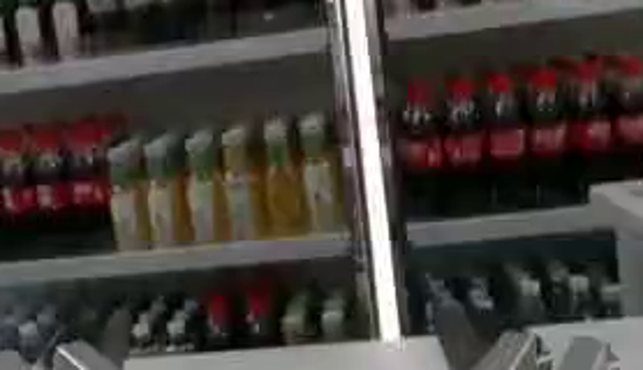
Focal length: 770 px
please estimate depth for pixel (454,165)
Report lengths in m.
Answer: 1.35 m
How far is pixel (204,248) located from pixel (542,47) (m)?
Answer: 0.79 m
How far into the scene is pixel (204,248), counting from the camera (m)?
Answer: 1.36 m
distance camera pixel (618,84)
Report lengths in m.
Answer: 1.33 m
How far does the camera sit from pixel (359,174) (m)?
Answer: 1.23 m
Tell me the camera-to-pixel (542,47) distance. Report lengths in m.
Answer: 1.57 m
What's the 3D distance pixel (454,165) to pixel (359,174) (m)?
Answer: 0.21 m
